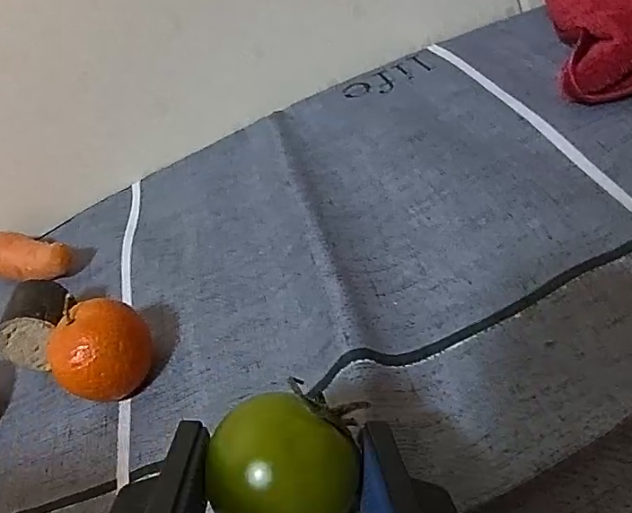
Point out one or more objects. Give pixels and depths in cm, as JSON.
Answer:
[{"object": "green tomato", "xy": [281, 467], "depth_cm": 9.8}]

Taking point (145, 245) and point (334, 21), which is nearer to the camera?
point (145, 245)

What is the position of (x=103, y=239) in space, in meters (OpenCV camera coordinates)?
(-0.118, -0.010, 0.292)

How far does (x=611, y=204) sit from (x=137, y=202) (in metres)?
0.248

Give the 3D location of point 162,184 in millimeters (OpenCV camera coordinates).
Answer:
(-90, -43, 314)

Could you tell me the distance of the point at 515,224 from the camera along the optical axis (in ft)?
0.597

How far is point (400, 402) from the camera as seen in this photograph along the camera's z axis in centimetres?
14.5

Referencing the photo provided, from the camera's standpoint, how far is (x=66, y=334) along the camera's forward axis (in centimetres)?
18.1

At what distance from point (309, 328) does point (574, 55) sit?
16.6cm

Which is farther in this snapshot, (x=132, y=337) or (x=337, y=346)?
(x=132, y=337)

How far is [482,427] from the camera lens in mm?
132

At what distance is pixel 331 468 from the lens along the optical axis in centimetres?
10.2

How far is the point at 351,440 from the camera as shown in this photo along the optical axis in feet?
0.364

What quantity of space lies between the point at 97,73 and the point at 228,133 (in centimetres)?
8.7

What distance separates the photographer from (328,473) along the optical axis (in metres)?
0.101

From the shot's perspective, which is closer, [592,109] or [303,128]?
[592,109]

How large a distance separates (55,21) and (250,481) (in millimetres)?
273

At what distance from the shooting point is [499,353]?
14.7 cm
